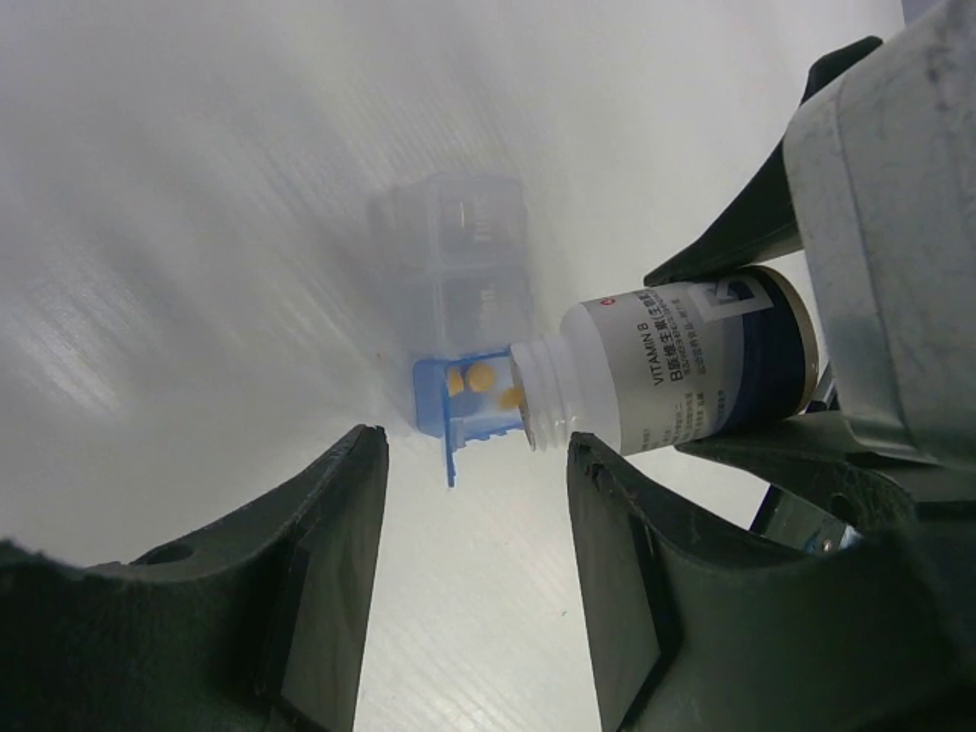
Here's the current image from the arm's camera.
the bottle measured width - 4.6 centimeters
object length the bottle - 8.5 centimeters
